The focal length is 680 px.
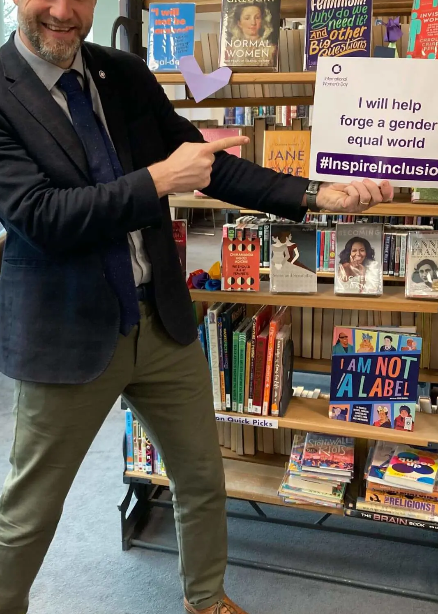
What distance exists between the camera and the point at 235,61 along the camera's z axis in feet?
6.37

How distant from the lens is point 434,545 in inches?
94.4

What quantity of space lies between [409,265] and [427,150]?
491 mm

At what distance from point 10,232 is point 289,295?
900mm

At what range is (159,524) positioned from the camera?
2550 millimetres

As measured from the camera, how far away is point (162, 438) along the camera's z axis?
1834mm

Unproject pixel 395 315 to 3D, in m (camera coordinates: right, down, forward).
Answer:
(0.71, 0.03, 2.79)

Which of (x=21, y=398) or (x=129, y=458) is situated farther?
(x=129, y=458)

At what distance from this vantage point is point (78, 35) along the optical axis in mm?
1480

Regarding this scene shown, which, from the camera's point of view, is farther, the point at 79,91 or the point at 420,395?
the point at 420,395

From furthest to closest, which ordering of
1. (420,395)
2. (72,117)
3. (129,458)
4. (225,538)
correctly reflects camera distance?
(420,395), (129,458), (225,538), (72,117)

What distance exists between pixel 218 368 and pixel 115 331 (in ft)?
2.37

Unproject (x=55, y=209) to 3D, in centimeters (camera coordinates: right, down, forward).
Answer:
(-33, -19, 136)

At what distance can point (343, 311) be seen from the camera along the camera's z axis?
2711 millimetres

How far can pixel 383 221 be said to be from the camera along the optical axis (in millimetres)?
4041

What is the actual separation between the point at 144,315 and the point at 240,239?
1.82 feet

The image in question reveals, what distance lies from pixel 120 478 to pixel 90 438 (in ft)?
4.31

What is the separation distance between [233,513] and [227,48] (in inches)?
62.4

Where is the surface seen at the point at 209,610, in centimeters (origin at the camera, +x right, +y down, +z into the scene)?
(-3, 87, 196)

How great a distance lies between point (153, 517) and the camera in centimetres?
259

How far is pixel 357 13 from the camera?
183 centimetres

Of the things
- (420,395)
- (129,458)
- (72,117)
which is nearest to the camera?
(72,117)

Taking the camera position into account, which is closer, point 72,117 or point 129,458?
point 72,117
